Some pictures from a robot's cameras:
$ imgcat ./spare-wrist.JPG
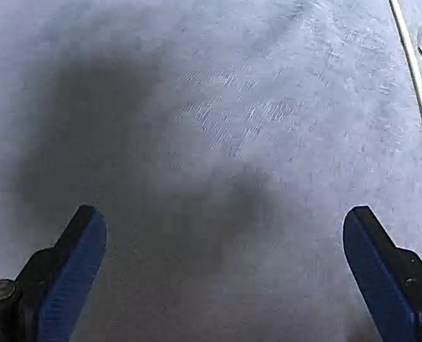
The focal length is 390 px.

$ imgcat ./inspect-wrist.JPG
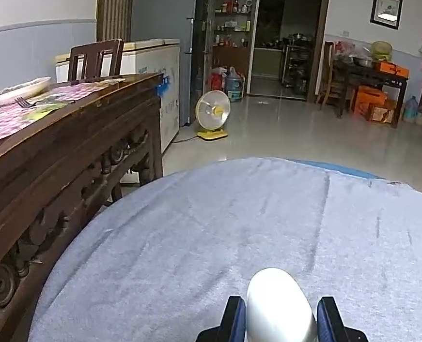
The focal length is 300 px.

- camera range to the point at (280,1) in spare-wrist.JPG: 26 centimeters
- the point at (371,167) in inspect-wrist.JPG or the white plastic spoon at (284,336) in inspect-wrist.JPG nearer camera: the white plastic spoon at (284,336) in inspect-wrist.JPG
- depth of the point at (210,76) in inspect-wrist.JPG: 378 centimeters
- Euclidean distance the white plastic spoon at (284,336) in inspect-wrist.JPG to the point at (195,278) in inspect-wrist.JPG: 32 centimeters
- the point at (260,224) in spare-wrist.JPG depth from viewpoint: 21 centimeters
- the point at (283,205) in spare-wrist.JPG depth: 21 centimeters
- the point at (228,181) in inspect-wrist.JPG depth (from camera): 66 centimeters
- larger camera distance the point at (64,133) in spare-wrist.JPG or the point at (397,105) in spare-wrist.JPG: the point at (397,105) in spare-wrist.JPG
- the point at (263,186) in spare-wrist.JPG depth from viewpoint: 21 centimeters
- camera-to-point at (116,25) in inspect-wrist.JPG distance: 238 centimeters
